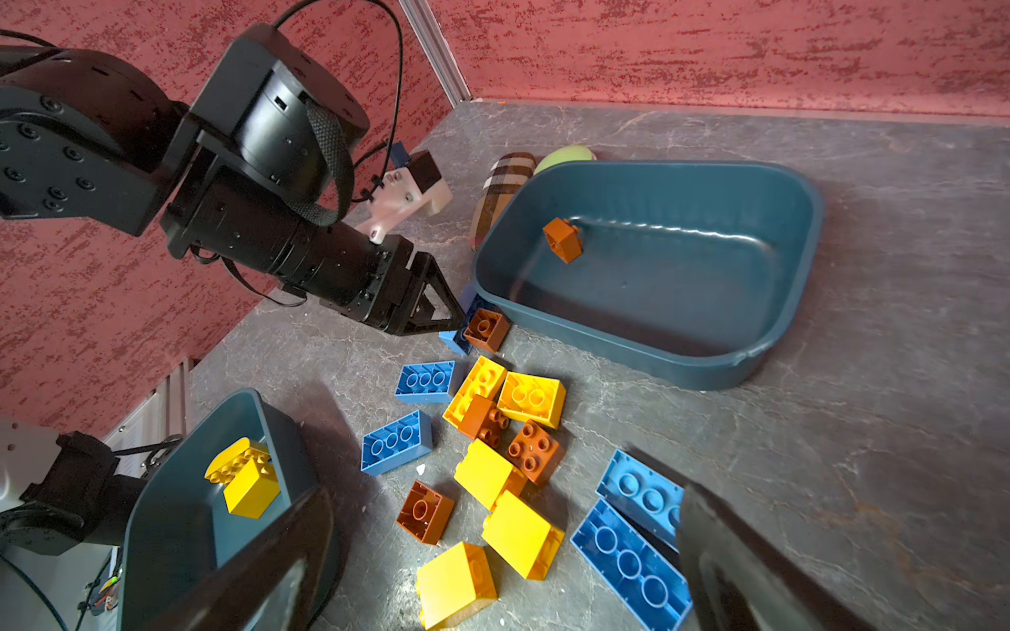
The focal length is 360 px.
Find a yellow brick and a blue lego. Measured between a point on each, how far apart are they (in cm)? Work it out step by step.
Yellow brick: at (521, 535), depth ≈ 22.4 cm
Blue lego: at (639, 574), depth ≈ 20.4 cm
Offset across the image ≈ 6.8 cm
Depth offset = 22.4 - 20.4 = 2.0 cm
Distance = √(offset across the image² + depth offset²) = √(6.8² + 2.0²) = 7.1 cm
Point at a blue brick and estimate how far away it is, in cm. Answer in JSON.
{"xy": [429, 382], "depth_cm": 33.9}
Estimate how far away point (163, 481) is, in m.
0.379
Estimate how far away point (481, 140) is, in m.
0.615
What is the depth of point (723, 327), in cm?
26.7
